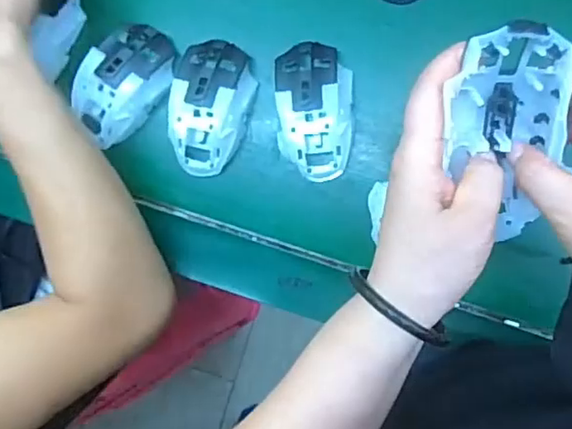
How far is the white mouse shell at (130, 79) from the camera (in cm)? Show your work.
Edge pixels: (78, 116), (173, 42)
Physical span ≈ 10.6 cm
Apparent span = sqrt((173 - 78)^2 + (116 - 42)^2) = 120 px
Focal length ≈ 590 px
Distance from the camera = focal length * physical span / apparent span = 590 * 10.6 / 120 = 52.1 cm
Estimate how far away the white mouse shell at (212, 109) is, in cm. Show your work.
Edge pixels: (223, 40), (196, 176)
Physical span ≈ 12.2 cm
Apparent span = sqrt((223 - 196)^2 + (176 - 40)^2) = 139 px
Distance from the camera = focal length * physical span / apparent span = 590 * 12.2 / 139 = 51.8 cm
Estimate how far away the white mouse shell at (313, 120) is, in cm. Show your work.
Edge pixels: (310, 41), (316, 182)
Physical span ≈ 12.3 cm
Apparent span = sqrt((316 - 310)^2 + (182 - 41)^2) = 141 px
Distance from the camera = focal length * physical span / apparent span = 590 * 12.3 / 141 = 51.5 cm
